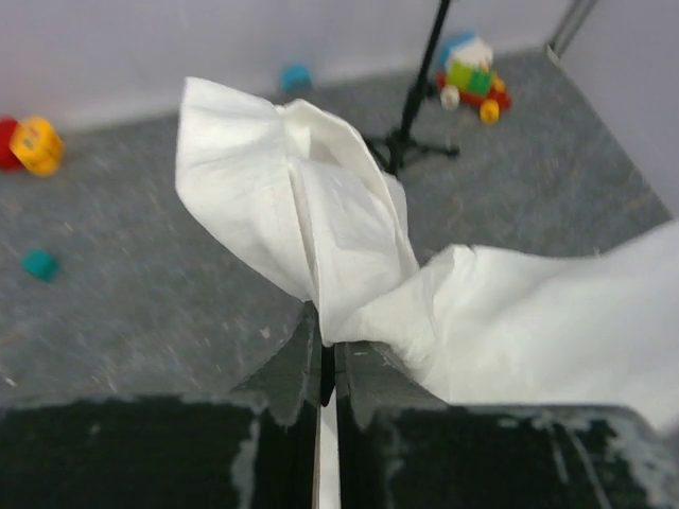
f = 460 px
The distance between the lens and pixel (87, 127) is 62.1 centimetres.
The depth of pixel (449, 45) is 73.6 centimetres.
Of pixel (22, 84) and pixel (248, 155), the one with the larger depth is pixel (22, 84).
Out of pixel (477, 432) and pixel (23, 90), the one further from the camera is pixel (23, 90).
